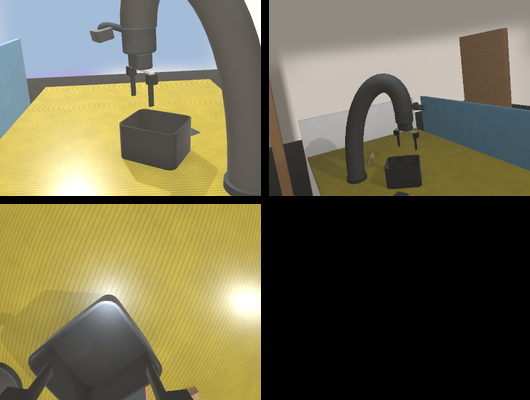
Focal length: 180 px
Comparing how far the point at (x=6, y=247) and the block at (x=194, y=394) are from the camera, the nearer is the point at (x=6, y=247).
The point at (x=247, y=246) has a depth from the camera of 29 cm.
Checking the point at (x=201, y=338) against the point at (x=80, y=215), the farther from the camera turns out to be the point at (x=201, y=338).
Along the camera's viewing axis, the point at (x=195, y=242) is 28 cm out.
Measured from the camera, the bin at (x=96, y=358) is 28 cm away.
